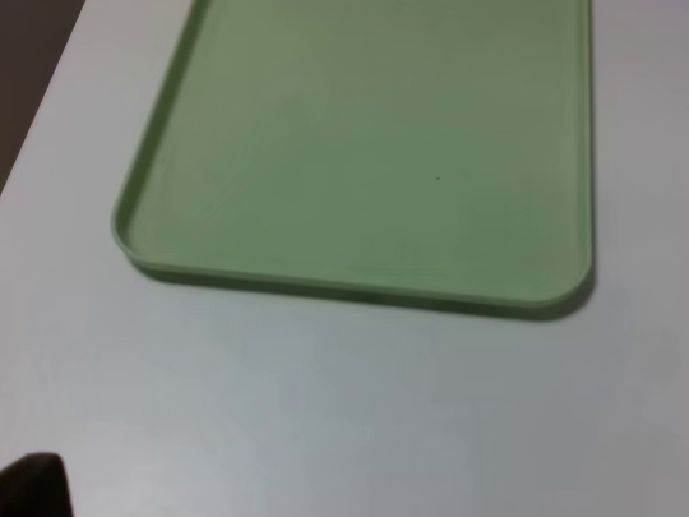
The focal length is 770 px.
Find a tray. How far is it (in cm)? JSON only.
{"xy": [387, 152], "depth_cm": 47.0}
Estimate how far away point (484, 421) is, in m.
0.38
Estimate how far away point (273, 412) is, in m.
0.38
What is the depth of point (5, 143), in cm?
96.1
